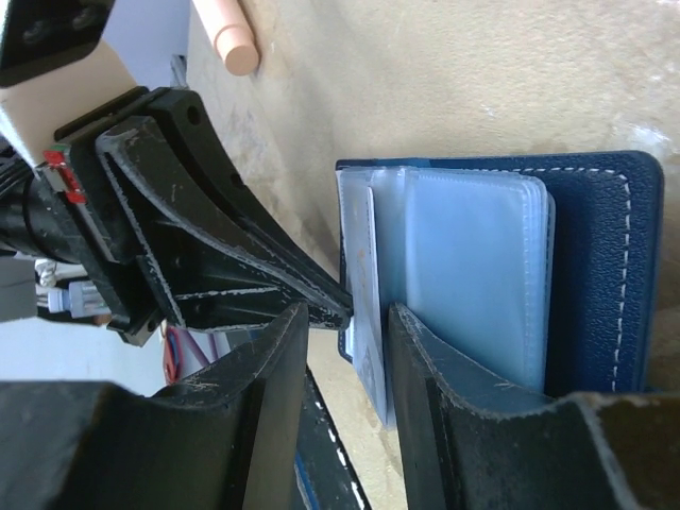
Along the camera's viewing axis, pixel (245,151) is 35 cm out.
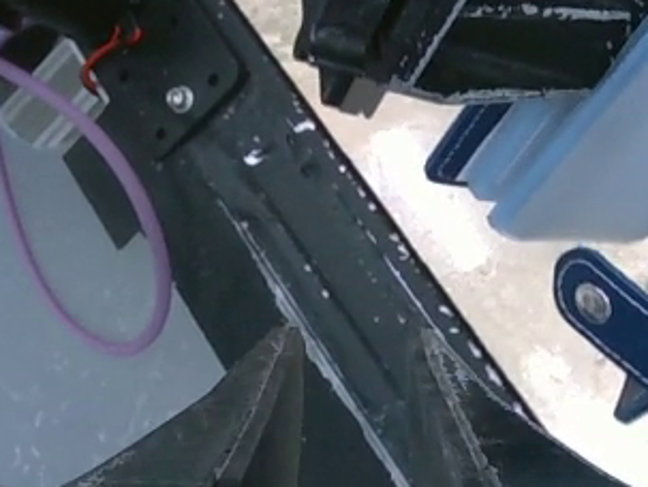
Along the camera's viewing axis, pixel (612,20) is 18 cm out.
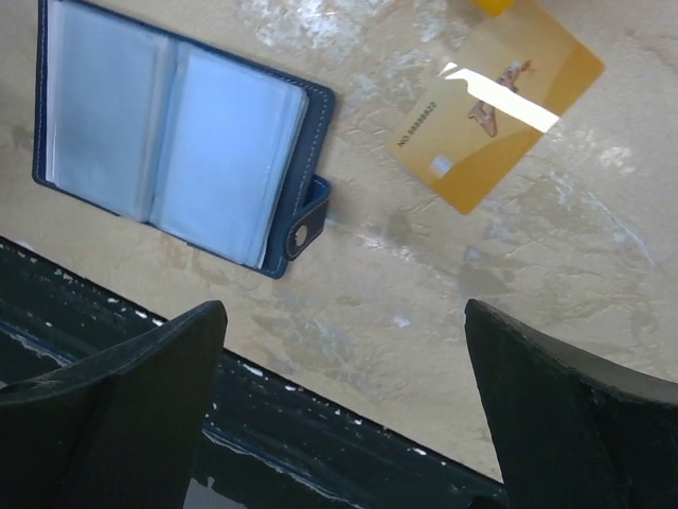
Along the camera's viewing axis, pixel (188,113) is 20 cm out.
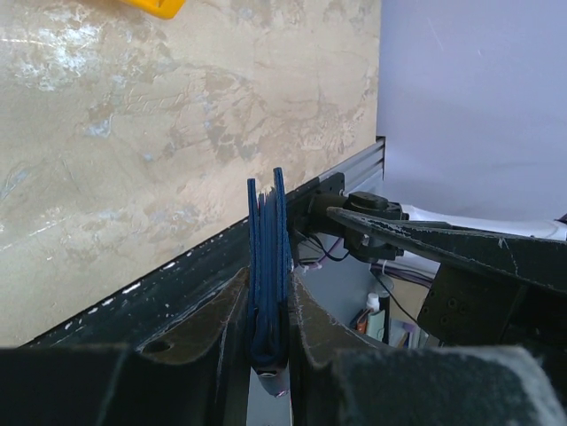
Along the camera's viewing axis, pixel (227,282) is 42 cm out.
